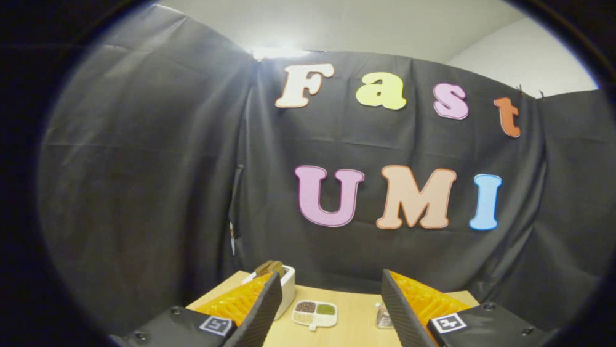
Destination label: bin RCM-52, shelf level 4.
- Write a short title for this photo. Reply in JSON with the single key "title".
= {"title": "Gripper Facing a Black Curtain with Colourful Letters"}
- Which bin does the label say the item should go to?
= The item should go to bin RCM-52.
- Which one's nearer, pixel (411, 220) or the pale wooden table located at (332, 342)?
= pale wooden table located at (332, 342)
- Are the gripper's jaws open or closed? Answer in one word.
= Open
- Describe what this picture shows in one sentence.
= A two-fingered gripper with yellow inner surfaces reaches over a pale wooden table holding a few small items, in front of a black curtain with colourful letters spelling "Fast UMI".
